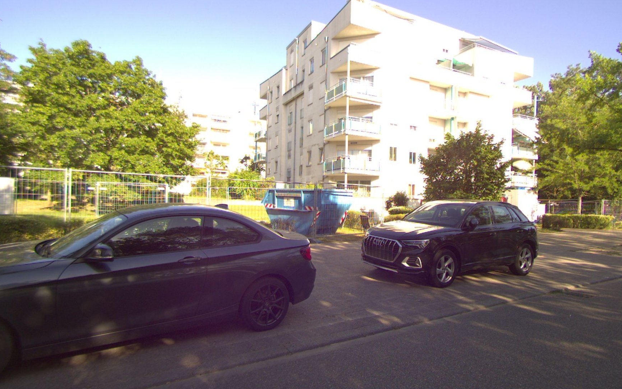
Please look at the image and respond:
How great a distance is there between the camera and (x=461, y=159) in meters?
17.1

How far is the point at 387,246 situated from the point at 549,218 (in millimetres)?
20238

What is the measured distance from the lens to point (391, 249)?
663 centimetres

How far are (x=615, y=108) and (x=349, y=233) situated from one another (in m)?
13.8

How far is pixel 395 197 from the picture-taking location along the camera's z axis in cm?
2325

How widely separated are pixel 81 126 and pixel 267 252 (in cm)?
2041

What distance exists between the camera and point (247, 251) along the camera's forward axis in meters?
4.18

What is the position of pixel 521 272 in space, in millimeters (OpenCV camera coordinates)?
(4742, 1673, 7937)

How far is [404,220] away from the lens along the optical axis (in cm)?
736

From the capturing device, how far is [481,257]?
23.4ft

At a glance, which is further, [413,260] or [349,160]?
[349,160]

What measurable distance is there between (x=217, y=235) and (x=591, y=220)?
2749 centimetres

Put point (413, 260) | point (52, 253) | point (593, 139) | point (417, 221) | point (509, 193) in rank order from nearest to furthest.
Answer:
point (52, 253)
point (413, 260)
point (417, 221)
point (593, 139)
point (509, 193)

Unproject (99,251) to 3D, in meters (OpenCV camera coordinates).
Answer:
(-1.87, 0.49, 3.11)

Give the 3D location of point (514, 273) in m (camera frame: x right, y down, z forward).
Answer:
(4.47, 1.67, 7.76)

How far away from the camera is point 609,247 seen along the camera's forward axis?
12.8 meters

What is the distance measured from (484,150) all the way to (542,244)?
527cm

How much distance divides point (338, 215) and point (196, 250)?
10.7 metres

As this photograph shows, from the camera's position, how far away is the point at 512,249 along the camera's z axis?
771cm

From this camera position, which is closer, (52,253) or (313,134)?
(52,253)

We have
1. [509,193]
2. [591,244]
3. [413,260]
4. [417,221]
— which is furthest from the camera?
[509,193]

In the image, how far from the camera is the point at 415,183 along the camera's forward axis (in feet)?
101

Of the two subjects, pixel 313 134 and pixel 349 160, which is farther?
pixel 313 134
